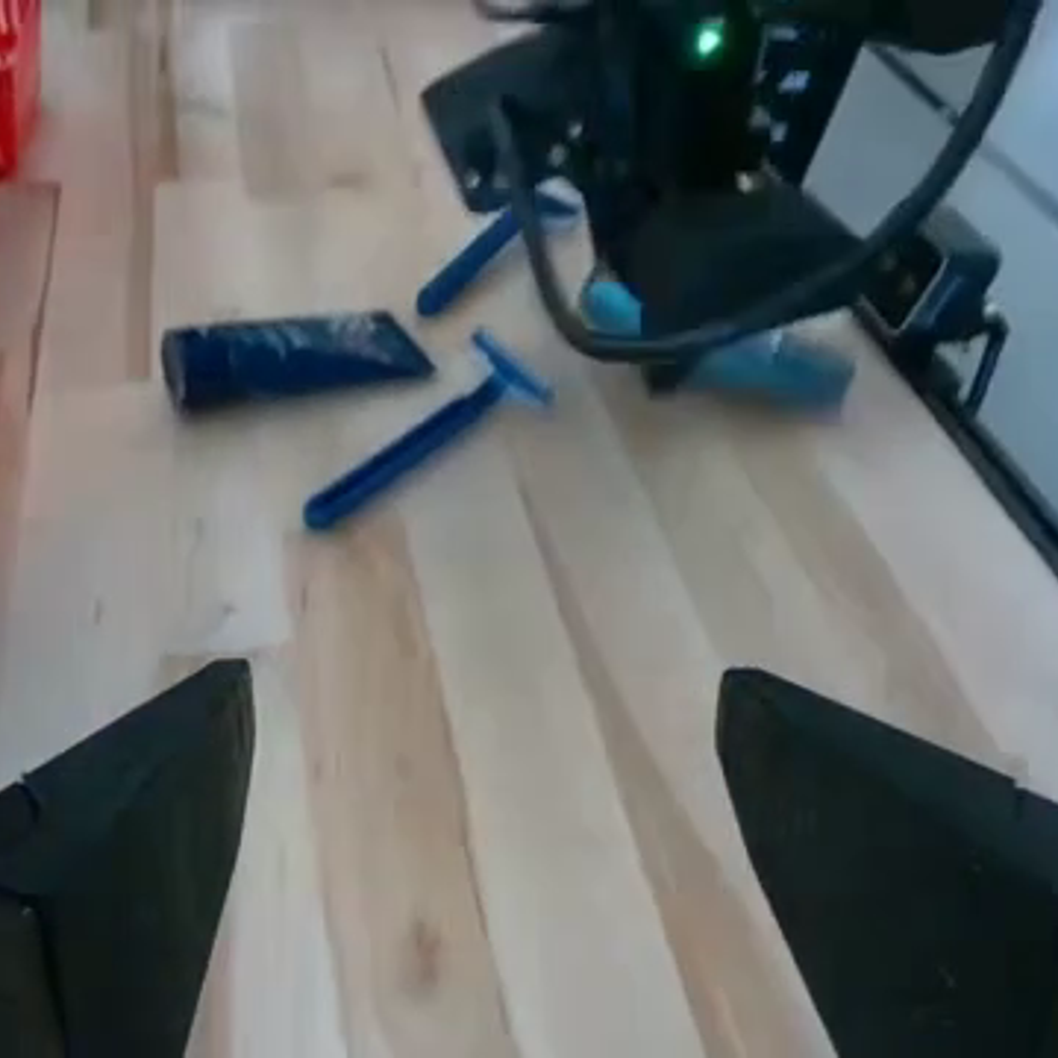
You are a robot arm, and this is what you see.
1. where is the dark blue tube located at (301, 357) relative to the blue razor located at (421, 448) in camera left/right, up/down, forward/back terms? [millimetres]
45 to the left / 36 up / 13 forward
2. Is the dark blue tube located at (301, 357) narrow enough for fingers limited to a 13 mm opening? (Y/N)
N.
